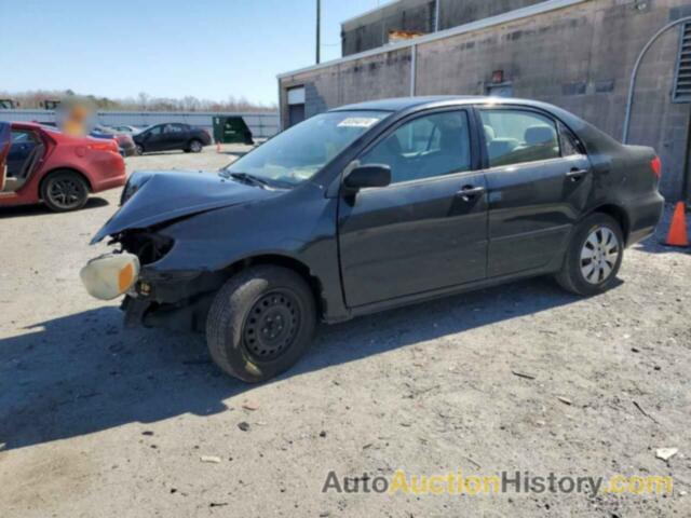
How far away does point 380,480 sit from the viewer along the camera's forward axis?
2504mm

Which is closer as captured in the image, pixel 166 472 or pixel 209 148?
pixel 166 472

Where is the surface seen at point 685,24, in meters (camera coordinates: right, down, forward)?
(5.57, -3.85, 8.80)

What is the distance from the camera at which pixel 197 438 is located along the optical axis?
284 cm

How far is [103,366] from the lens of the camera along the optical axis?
3639 mm

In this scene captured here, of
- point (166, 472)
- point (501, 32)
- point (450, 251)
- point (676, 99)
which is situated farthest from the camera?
point (501, 32)

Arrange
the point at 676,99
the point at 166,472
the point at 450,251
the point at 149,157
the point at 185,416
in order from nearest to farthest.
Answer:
1. the point at 166,472
2. the point at 185,416
3. the point at 450,251
4. the point at 676,99
5. the point at 149,157

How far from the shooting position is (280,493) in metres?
2.43

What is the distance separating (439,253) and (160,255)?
1904 mm

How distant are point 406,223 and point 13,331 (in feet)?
10.4

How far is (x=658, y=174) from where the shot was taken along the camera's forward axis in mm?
5070

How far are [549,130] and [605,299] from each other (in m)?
1.57

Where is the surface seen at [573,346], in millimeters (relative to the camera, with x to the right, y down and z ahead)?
(1644, 633, 3861)

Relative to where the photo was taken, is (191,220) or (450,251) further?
(450,251)

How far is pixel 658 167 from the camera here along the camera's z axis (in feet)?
16.5

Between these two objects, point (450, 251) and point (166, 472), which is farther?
point (450, 251)

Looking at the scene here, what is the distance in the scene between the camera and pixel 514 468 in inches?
101

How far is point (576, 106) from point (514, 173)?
8.03 meters

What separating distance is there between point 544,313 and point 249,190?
2647 mm

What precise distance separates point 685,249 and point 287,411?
5.51 meters

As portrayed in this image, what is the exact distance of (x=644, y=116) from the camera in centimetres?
962

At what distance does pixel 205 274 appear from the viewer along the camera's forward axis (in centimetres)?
322

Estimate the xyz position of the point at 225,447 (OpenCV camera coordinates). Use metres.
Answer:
(-0.62, 0.97, 2.77)
